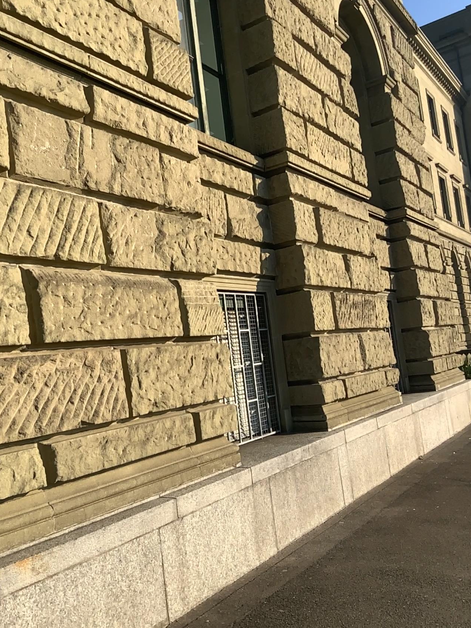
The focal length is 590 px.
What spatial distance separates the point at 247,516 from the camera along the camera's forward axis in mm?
4474

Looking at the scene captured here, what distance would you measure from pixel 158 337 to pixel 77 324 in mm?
733

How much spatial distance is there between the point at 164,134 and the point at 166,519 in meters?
2.92

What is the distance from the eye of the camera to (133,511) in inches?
142

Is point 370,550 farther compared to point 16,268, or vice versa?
point 370,550

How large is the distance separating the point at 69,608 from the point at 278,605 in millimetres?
1335

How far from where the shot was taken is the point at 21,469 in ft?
10.2

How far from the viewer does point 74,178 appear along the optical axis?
150 inches

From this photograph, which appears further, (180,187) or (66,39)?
(180,187)

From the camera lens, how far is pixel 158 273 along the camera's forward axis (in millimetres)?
4318

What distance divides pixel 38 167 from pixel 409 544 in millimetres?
3678

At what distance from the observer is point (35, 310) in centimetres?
336

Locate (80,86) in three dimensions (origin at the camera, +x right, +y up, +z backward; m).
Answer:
(-1.04, 1.52, -3.98)

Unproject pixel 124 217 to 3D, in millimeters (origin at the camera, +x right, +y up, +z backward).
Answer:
(-774, 672, -4152)

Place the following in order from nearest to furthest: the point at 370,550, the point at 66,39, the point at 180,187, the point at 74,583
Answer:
the point at 74,583
the point at 66,39
the point at 370,550
the point at 180,187

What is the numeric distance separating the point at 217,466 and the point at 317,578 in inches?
41.3

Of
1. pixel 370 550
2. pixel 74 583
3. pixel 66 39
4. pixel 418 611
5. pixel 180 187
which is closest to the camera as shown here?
pixel 74 583

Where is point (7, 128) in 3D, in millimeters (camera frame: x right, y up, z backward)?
(-1314, 1069, -3420)

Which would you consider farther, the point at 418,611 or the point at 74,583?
the point at 418,611

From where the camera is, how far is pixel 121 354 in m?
3.86

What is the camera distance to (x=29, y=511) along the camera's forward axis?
10.3ft

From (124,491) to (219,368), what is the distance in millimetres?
1376

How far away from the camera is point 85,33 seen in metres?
4.06
